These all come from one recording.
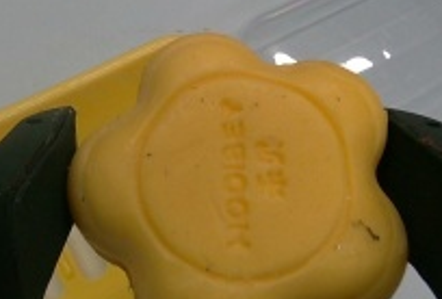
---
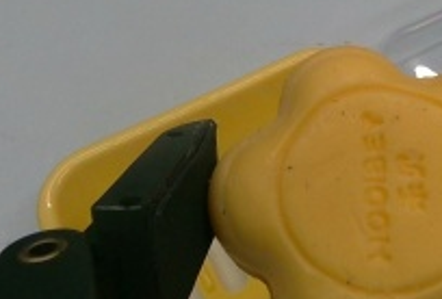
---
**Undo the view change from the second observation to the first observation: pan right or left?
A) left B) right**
A)

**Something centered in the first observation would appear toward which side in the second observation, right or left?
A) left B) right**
B)

